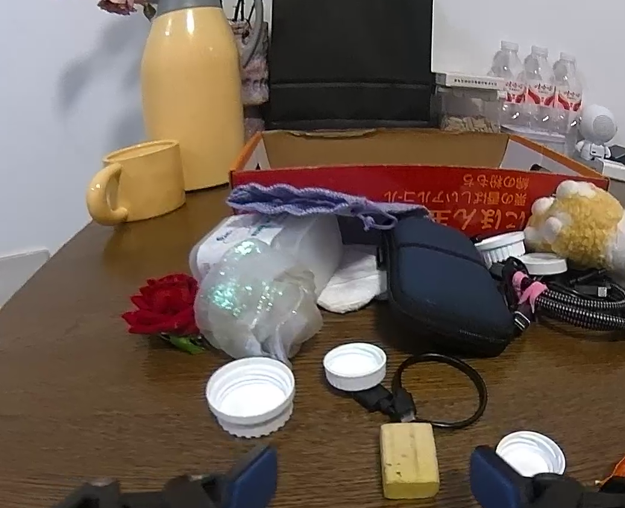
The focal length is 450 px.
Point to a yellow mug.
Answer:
(138, 181)

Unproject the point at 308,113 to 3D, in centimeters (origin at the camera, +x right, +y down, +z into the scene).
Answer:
(-1.1, -23.0, 70.8)

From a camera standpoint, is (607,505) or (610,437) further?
(610,437)

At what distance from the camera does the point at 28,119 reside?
2.641 feet

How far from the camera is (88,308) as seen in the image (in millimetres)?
315

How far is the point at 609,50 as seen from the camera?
0.709 metres

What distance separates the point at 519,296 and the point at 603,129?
678 mm

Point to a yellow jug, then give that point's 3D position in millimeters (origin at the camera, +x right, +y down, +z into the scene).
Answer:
(193,82), at (-155, -224, 532)

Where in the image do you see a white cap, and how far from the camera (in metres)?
(530,451), 0.155 metres

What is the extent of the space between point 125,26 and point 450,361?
2.806ft

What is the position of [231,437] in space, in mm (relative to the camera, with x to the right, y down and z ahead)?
(-38, 81, 188)

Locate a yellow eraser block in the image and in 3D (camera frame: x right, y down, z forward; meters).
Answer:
(410,460), at (0.037, 0.078, 0.155)

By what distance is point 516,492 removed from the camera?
89 millimetres

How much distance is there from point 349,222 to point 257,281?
0.113 meters

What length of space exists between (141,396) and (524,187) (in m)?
0.323

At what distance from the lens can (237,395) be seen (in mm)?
194

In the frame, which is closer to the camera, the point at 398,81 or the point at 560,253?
the point at 560,253

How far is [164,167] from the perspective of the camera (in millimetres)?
491

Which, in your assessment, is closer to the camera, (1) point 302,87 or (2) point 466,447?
(2) point 466,447

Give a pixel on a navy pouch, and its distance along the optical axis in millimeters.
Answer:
(442, 289), 232 millimeters

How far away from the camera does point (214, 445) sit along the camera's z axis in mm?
185

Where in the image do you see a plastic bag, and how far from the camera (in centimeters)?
(254, 299), 21.1 centimeters

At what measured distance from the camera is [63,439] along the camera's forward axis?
0.191 m
